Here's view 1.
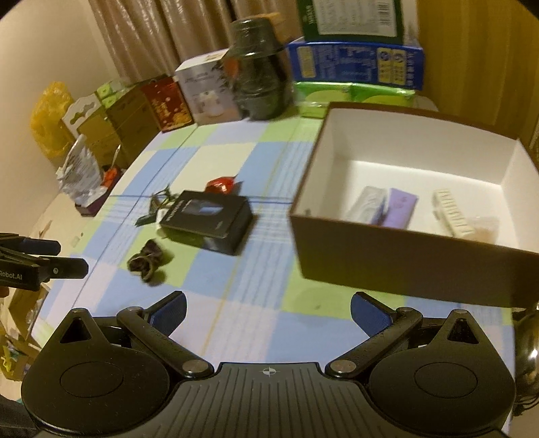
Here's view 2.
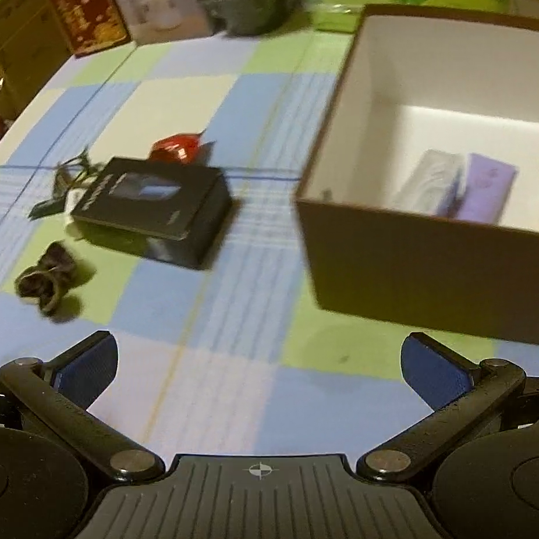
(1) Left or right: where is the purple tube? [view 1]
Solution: Right
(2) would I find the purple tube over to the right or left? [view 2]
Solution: Right
